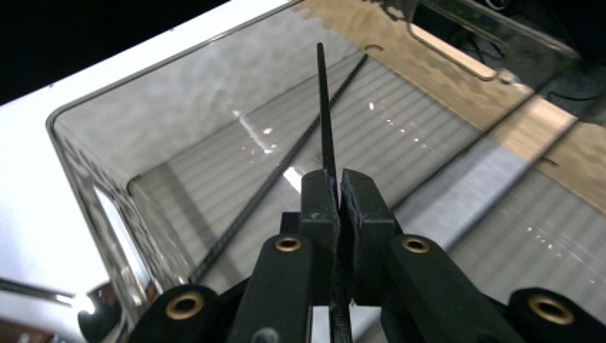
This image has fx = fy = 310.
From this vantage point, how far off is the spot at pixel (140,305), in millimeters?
122
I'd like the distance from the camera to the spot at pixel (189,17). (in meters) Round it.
0.37
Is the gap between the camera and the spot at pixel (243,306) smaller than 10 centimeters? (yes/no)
Yes.
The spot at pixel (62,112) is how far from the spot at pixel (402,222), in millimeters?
210
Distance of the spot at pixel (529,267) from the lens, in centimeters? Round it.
19
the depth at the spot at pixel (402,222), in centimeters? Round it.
20
